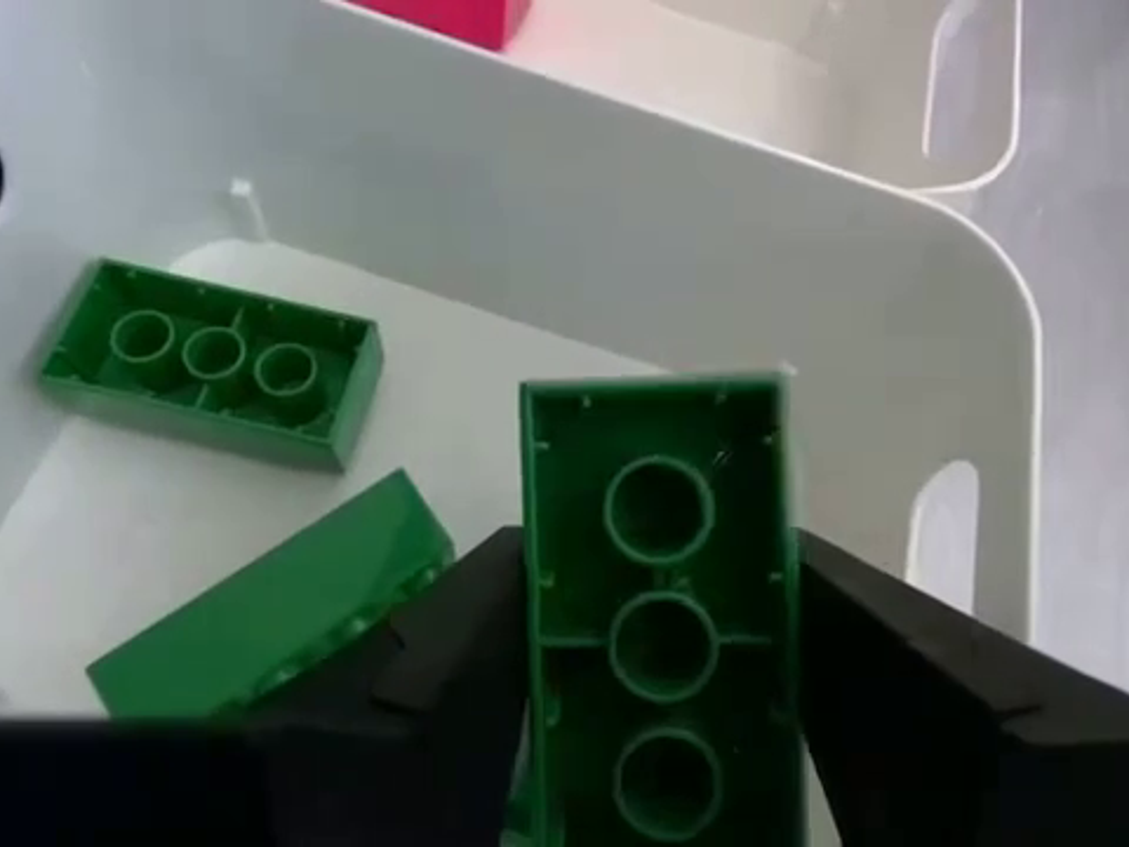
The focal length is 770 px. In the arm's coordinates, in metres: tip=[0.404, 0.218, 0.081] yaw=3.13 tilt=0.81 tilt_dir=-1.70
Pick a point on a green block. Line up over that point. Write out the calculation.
Green block: at (659, 532)
Spot straight below the gripper: (656, 555)
Error right in the picture ≈ -0.003 m
Error up in the picture ≈ -0.002 m
Picture right, in the arm's axes = (cos(yaw), sin(yaw)) = (cos(3.13), sin(3.13)) = (-1.000, 0.012)
Picture up, in the arm's axes = (-sin(yaw), cos(yaw)) = (-0.012, -1.000)
Move = error right * picture right + error up * picture up = -0.003 * (-1.000, 0.012) + (-0.002) * (-0.012, -1.000) = (0.003, 0.002) m
Goal = tip + move = (0.404, 0.218) + (0.003, 0.002) = (0.407, 0.220) m
Length of the move = sqrt(0.003^2 + 0.002^2) = 0.004 m
Lined up before moving (within 0.02 m)? 0.004 < 0.02, so yes
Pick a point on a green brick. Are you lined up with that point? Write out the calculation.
Green brick: at (231, 368)
Spot straight below the gripper: (656, 555)
Error right in the picture ≈ -0.082 m
Error up in the picture ≈ 0.054 m
Picture right, in the arm's axes = (cos(yaw), sin(yaw)) = (cos(3.13), sin(3.13)) = (-1.000, 0.012)
Picture up, in the arm's axes = (-sin(yaw), cos(yaw)) = (-0.012, -1.000)
Move = error right * picture right + error up * picture up = -0.082 * (-1.000, 0.012) + 0.054 * (-0.012, -1.000) = (0.081, -0.055) m
Goal = tip + move = (0.404, 0.218) + (0.081, -0.055) = (0.485, 0.163) m
Length of the move = sqrt(0.081^2 + (-0.055)^2) = 0.098 m
Lined up (within 0.02 m)? 0.098 >= 0.02, so no
